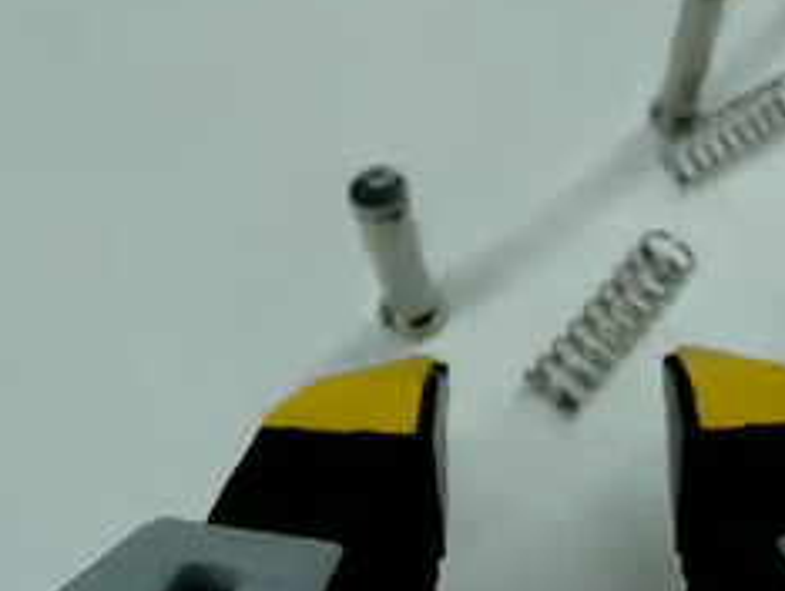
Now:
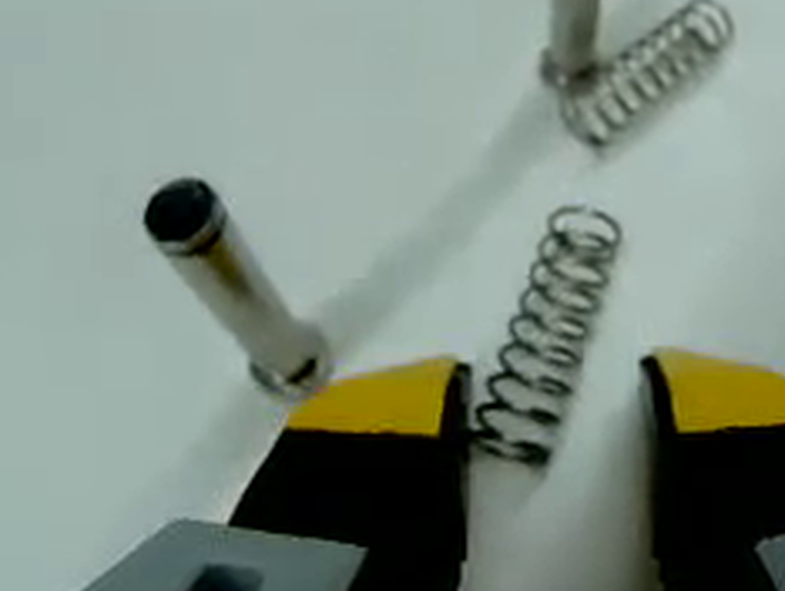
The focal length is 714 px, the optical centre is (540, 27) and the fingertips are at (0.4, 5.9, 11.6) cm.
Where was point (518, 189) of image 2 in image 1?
[614, 209]
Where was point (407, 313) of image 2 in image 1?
[508, 292]
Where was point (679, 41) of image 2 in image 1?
[766, 107]
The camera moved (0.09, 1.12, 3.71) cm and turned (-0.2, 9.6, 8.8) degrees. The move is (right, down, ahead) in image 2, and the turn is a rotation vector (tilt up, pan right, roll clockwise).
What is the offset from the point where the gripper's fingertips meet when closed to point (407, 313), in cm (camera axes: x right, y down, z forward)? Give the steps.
Match in image 1: (508, 292)
Lens distortion: too large to triangulate
Depth by eye ≈ 13.3 cm
Right of the camera ≈ -2.7 cm
Down from the camera ≈ 5.7 cm
From the fingertips = (right, down, depth) − fingertips = (-2.7, 5.7, 13.3) − (0.4, 5.9, 11.6) = (-3.1, -0.2, 1.7) cm
Would closing now pinch that exact spot? no
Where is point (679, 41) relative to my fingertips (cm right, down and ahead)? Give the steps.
Match in image 1: (766, 107)
Lens distortion: small
With the camera's turn undone = (766, 107) rotated by (0.2, -9.6, -8.8) degrees = (649, 76)
Disparity in y = 76 − 41 = 35 px
Pixels from centre = 76 − 27 = 49 px
Depth = (focal length × move down − pixels from centre × move ahead) ÷ disparity = (714 × 1.12 − 49 × 3.71) ÷ 35 = (799.68 − 181.79) ÷ 35 = 617.89 ÷ 35 = 17.7 cm
Right of the camera = (x − centre x) × depth ÷ focal length = (679 − 540) × 17.7 ÷ 714 = 3.4 cm
Down from the camera = (y − centre y) × depth ÷ focal length = (41 − 27) × 17.7 ÷ 714 = 0.3 cm
From the fingertips = (right, down, depth) − fingertips = (3.4, 0.3, 17.7) − (0.4, 5.9, 11.6) = (3.0, -5.6, 6.1) cm
Would closing now pinch that exact spot? no
